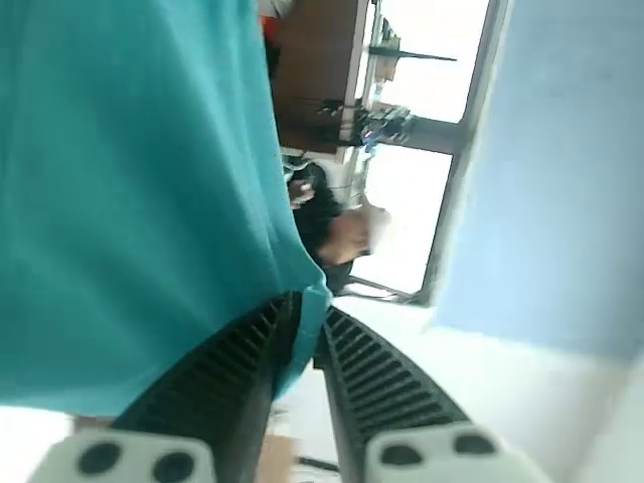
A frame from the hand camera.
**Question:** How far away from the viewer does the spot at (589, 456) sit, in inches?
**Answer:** 87.8 in

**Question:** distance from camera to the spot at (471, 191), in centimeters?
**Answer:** 200.1 cm

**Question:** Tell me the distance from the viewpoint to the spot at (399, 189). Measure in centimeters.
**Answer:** 211.1 cm

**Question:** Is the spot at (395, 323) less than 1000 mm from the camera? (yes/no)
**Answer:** no

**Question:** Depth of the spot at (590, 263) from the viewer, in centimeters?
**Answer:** 199.3 cm

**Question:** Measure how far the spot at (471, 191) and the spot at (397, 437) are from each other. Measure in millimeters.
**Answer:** 2032 mm

